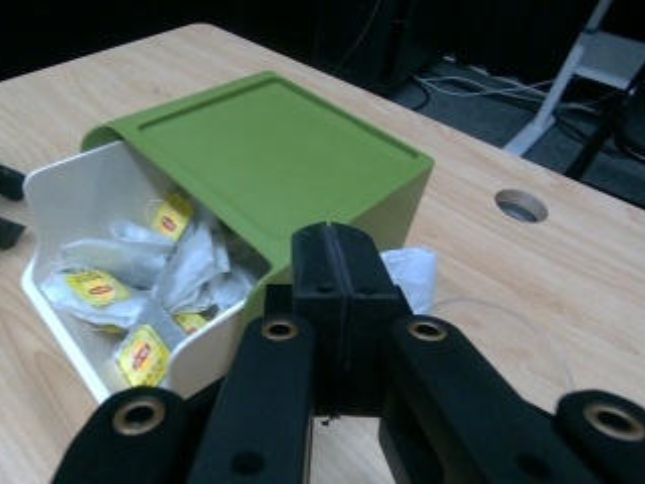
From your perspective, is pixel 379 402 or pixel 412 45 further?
pixel 412 45

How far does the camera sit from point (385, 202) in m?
0.219

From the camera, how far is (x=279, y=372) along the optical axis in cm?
6.3

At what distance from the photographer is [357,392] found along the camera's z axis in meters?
0.085

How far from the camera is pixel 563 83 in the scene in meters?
1.692

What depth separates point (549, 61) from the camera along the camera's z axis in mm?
1959

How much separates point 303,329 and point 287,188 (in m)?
0.148

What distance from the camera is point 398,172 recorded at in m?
0.230

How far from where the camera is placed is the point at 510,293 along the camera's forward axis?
35.9cm

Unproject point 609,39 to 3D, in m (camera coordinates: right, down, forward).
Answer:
(1.030, -0.731, 1.666)

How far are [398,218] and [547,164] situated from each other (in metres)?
1.647

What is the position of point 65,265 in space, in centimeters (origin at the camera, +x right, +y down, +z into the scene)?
(-14.9, 1.3, 24.1)

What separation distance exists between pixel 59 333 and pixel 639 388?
0.364 m

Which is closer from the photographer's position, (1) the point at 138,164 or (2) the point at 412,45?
(1) the point at 138,164

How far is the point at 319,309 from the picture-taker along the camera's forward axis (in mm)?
83

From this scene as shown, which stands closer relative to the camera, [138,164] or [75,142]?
[138,164]

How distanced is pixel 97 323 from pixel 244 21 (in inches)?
60.74

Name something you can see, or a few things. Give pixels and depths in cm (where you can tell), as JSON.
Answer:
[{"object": "white tea bag", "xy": [410, 271]}, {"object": "box", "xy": [53, 216], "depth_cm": 23.0}]
